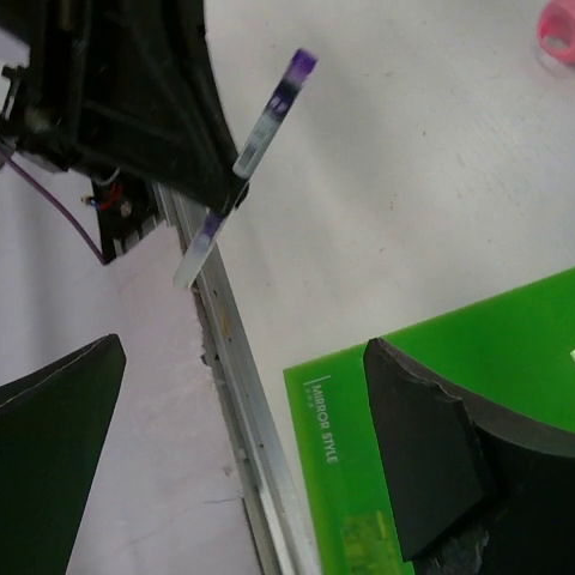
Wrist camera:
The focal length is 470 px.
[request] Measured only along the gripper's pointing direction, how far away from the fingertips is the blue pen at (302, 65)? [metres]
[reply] 0.102m.
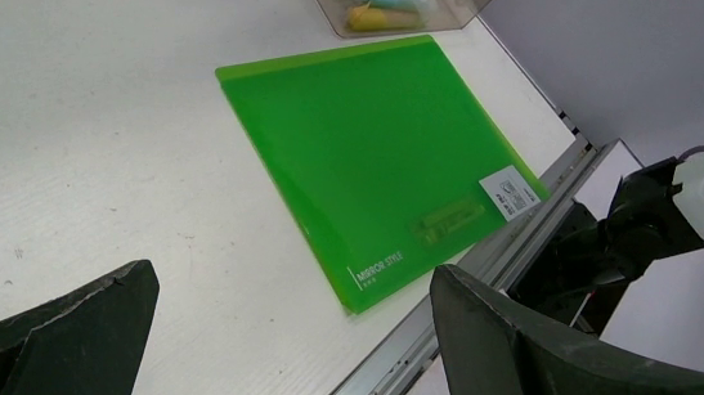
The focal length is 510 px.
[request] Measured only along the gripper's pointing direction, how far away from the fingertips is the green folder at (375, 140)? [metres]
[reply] 0.296m.
